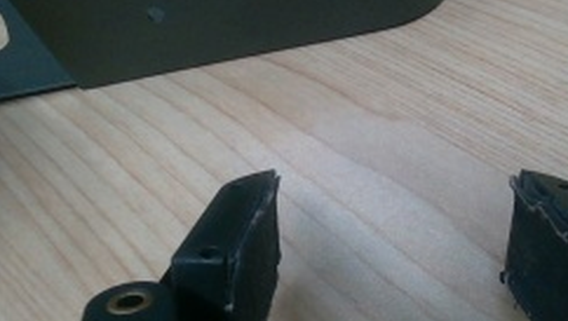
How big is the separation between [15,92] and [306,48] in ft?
0.292

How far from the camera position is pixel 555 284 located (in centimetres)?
7.2

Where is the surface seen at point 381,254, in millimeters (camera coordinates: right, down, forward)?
(22, 21, 111)

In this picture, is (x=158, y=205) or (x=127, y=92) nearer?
(x=158, y=205)

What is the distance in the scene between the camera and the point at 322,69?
0.148 m

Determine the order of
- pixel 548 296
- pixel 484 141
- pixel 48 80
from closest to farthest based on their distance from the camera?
1. pixel 548 296
2. pixel 484 141
3. pixel 48 80

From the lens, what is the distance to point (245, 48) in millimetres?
152

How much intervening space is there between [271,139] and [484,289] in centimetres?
6.6

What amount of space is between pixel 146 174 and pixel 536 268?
99mm

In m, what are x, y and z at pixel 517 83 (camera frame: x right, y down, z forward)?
(0.062, -0.021, 0.130)

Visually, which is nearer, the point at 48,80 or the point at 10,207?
the point at 10,207

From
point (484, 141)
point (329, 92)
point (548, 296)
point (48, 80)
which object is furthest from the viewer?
point (48, 80)

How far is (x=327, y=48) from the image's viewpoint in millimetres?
152

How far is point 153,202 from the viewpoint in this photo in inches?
5.25

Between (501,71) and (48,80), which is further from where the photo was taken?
(48,80)

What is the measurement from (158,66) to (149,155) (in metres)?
0.029

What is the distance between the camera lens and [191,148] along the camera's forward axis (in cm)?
14.1

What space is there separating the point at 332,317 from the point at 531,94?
0.077 metres

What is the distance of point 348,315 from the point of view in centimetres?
10.5

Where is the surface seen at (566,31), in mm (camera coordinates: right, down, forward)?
(79, -36, 136)

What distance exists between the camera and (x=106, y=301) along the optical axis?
2.65 inches

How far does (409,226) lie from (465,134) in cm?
3.0

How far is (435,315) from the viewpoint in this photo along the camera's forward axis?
101mm
